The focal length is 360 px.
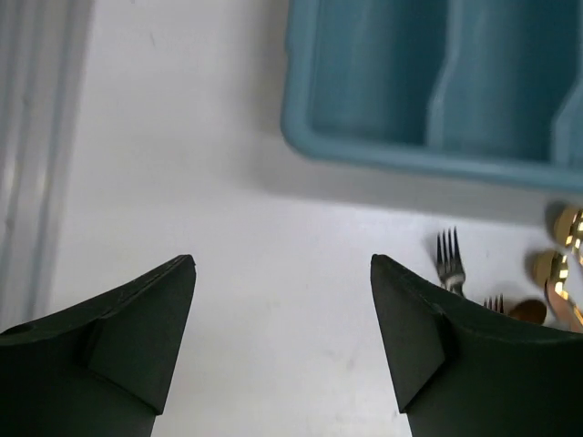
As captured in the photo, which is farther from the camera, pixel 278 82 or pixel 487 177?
pixel 278 82

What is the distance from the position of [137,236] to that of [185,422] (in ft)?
0.577

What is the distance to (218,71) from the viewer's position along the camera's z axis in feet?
1.164

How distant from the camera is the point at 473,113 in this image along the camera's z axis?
0.368 metres

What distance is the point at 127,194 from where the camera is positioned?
1.096 ft

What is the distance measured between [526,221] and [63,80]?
1.608 ft

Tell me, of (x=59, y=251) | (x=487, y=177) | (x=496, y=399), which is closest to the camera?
(x=496, y=399)

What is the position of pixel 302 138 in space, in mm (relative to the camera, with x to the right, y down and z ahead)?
(6, -63, 263)

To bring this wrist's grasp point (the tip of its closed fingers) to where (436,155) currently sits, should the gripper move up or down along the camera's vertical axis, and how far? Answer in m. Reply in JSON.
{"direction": "up", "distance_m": 0.069}

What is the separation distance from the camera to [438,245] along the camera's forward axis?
0.356 meters

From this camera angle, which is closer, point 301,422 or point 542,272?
point 301,422

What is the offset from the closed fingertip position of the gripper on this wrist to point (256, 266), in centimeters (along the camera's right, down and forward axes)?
(-3.0, 2.4, 19.0)

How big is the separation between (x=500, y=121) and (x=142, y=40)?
0.372 m

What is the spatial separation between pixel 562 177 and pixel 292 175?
0.227m

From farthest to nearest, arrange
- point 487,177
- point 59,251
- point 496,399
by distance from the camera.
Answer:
1. point 59,251
2. point 487,177
3. point 496,399

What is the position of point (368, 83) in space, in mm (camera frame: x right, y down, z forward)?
(75, -142, 359)

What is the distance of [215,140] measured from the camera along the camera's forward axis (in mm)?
348

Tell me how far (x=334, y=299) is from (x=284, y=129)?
0.169 meters

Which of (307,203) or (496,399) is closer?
(496,399)

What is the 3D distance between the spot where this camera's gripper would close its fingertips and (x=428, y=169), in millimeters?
178

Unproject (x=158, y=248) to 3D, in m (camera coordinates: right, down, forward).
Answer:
(-0.127, 0.024, 0.332)

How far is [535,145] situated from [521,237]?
0.311ft

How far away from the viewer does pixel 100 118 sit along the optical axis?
0.339 meters

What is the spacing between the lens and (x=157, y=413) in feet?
0.364

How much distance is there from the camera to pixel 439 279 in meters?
0.356

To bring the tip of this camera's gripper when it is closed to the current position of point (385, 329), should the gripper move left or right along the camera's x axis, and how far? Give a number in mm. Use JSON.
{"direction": "right", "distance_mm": 38}

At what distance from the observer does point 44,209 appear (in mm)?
333
